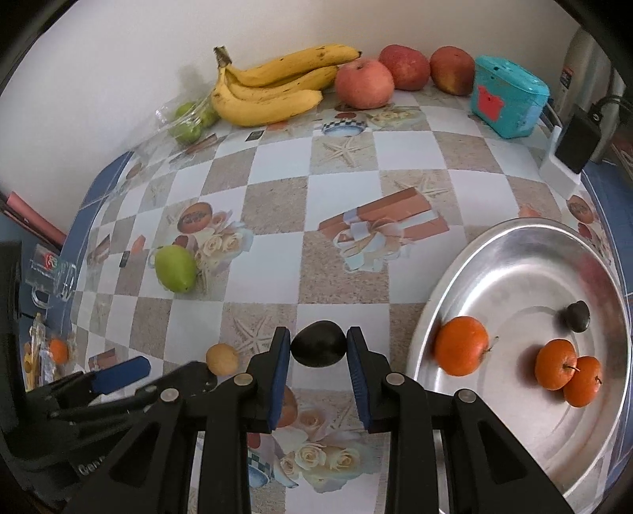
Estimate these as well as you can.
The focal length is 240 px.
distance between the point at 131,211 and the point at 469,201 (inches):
17.0
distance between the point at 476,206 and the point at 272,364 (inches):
7.7
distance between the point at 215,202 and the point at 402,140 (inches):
8.2
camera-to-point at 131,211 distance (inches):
11.4
